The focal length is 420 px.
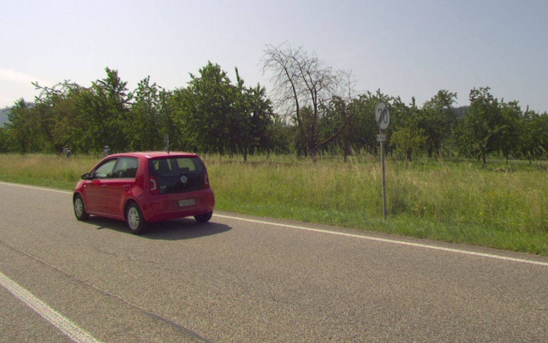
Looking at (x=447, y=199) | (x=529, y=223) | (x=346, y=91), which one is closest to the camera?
(x=529, y=223)

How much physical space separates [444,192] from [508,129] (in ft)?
104

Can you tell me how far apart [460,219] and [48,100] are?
5866 centimetres

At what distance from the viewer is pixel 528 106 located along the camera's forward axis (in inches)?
1624

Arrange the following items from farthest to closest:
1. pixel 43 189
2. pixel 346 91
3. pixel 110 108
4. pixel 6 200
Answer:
pixel 110 108, pixel 346 91, pixel 43 189, pixel 6 200

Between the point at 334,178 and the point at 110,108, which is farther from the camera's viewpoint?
the point at 110,108

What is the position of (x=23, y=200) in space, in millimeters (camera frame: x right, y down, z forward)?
(-8025, 869, 14207)

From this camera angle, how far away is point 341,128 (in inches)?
1641

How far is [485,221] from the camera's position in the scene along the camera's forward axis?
8038mm

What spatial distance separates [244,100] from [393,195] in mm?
31941

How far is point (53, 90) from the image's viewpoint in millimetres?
46442

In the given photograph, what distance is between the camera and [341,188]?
1146 centimetres

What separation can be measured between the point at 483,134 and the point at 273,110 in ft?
64.6

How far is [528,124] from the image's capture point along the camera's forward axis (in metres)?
41.3

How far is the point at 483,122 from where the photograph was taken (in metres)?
36.6

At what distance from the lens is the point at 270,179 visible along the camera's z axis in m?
7.32

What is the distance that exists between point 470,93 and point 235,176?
35402 mm

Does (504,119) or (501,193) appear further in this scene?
(504,119)

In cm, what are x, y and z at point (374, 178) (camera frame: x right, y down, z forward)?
(296, 19, 1212)

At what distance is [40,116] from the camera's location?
52267 mm

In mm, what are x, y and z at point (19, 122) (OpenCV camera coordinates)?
(-30310, -5814, 52258)

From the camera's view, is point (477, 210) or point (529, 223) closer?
point (529, 223)

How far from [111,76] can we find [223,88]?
16.4m
